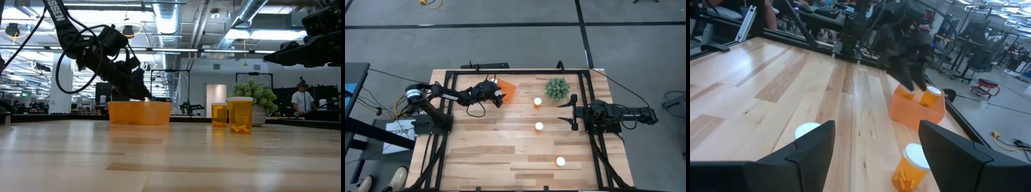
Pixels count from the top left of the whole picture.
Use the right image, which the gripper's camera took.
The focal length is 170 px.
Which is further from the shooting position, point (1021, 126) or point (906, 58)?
point (1021, 126)

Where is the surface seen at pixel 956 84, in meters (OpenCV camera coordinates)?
(2.607, -0.340, 4.665)

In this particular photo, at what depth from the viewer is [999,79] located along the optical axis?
15.098 ft

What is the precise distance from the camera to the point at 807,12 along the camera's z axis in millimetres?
1145

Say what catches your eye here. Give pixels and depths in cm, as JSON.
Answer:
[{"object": "basket", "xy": [916, 112], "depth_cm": 41.1}]

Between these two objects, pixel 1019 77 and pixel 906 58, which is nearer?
pixel 906 58

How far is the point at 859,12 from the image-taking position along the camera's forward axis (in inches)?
25.04

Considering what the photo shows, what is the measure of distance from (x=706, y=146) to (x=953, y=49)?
16.163 feet

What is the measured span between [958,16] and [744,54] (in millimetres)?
4910

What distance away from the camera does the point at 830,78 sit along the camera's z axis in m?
0.541

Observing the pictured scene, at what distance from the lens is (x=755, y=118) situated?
310 mm

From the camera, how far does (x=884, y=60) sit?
40.2 centimetres

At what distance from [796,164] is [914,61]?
1.492 ft

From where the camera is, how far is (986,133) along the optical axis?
117.94 inches

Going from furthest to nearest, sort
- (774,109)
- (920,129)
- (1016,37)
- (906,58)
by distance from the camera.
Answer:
1. (1016,37)
2. (906,58)
3. (774,109)
4. (920,129)

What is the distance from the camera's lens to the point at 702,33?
2.006 ft

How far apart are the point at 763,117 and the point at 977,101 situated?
4814mm

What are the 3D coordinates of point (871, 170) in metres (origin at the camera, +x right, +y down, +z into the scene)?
(0.019, 0.122, 0.286)
